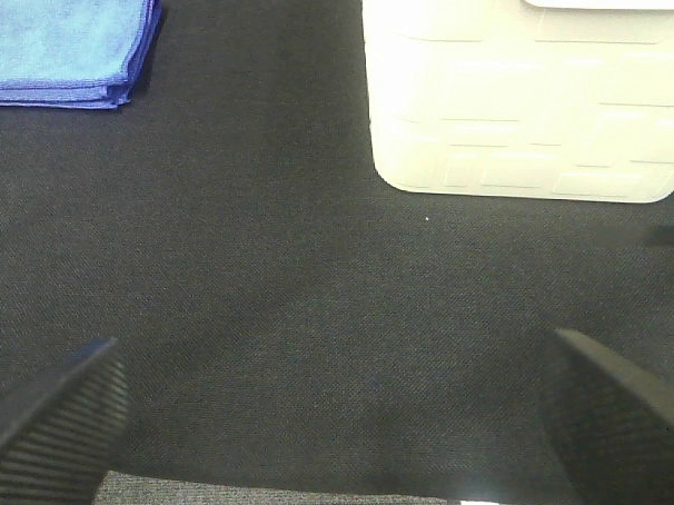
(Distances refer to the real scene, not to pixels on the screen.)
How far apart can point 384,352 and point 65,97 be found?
335mm

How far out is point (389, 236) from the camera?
15.62 inches

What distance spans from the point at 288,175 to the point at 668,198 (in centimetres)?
28.0

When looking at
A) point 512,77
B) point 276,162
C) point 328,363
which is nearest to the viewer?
point 512,77

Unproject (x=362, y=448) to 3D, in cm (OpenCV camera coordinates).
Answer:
(1.4, 11.2, 32.3)

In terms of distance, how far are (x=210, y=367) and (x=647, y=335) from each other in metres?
0.27

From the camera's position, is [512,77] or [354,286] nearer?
[512,77]

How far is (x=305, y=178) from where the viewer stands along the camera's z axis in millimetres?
425

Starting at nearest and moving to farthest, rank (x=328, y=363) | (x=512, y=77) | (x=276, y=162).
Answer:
(x=512, y=77) < (x=328, y=363) < (x=276, y=162)

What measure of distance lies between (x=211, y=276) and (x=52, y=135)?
7.70 inches

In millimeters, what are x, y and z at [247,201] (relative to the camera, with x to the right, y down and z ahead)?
(-67, -38, 414)

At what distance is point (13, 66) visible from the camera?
1.543ft

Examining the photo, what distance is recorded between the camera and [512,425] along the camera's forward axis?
1.082 feet

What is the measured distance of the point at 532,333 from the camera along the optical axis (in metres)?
0.36

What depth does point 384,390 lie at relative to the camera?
13.40 inches

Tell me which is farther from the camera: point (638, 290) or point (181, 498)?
point (638, 290)

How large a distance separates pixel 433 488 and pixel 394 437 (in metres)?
0.03

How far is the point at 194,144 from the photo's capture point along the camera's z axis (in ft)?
1.46

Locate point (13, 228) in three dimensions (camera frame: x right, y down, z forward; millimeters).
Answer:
(-234, -17, 403)

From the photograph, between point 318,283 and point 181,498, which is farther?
point 318,283

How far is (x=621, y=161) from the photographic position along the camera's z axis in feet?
1.19

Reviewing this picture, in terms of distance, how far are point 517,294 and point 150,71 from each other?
361 mm

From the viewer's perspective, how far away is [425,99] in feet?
1.05
